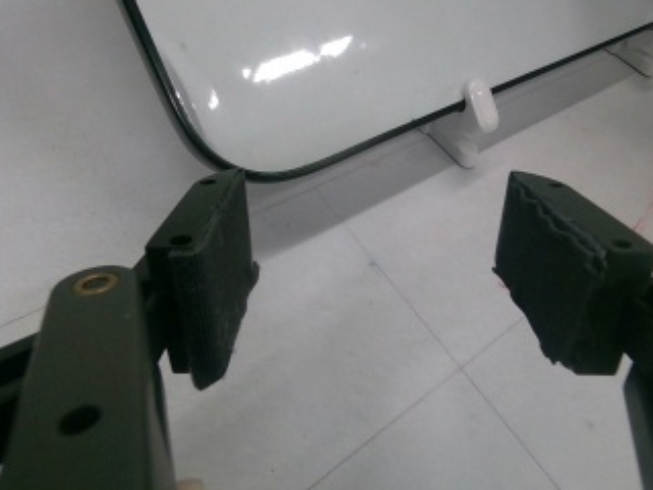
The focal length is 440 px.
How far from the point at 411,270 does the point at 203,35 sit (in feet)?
0.353

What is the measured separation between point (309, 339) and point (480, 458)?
6.6 cm

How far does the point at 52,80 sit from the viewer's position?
20.3 cm

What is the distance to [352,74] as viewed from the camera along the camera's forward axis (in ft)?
0.517

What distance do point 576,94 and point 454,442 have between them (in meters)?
0.216

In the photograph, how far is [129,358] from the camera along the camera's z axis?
0.062 metres

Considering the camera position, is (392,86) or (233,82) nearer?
(233,82)

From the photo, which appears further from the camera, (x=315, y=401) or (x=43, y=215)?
(x=43, y=215)

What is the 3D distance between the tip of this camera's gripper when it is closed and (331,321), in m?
0.059

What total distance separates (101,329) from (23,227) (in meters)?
0.122

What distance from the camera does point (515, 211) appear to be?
10.1 cm

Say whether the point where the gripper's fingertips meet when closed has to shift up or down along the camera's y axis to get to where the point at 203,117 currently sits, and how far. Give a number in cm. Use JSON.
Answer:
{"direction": "up", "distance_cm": 3.4}

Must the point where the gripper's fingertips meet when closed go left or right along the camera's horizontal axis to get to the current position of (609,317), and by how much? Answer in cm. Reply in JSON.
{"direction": "right", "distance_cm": 4.1}

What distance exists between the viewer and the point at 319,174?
193 millimetres

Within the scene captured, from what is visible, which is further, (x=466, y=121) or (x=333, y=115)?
(x=466, y=121)

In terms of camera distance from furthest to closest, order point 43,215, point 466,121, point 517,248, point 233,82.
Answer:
1. point 466,121
2. point 43,215
3. point 233,82
4. point 517,248

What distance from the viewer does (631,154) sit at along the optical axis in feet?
0.751

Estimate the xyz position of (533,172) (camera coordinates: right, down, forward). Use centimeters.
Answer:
(10.1, -3.5, 21.1)

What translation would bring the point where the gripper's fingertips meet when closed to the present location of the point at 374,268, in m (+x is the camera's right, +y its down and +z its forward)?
(0.008, 0.014, 0.063)

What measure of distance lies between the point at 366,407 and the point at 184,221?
8.8cm

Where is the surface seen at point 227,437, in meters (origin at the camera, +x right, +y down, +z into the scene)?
(-0.029, 0.057, 0.132)

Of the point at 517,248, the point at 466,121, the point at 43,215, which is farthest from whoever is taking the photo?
the point at 466,121

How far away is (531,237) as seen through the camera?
3.74 inches

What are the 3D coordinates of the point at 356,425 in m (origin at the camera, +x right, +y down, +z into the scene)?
(0.009, 0.056, 0.138)

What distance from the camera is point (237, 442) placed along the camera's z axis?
0.132 metres

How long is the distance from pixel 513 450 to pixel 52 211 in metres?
0.181

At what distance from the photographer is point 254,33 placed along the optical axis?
0.141 meters
